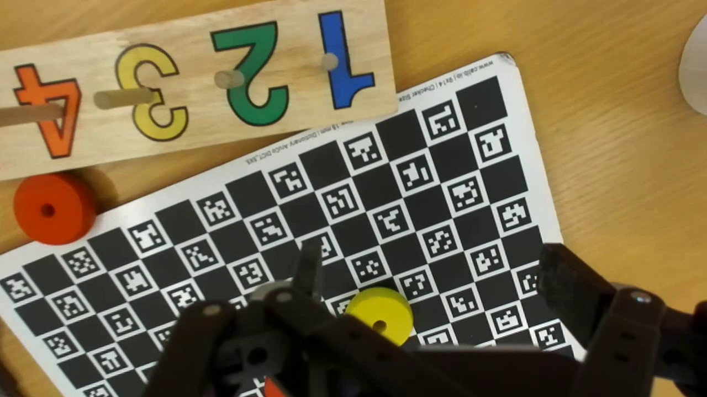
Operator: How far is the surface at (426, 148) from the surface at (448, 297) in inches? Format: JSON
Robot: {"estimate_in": 3.3}
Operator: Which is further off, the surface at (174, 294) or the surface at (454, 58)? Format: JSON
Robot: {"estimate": "surface at (174, 294)"}
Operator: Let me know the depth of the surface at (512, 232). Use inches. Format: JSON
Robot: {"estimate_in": 8.3}
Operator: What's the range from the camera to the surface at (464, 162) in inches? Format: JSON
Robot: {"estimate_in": 7.8}
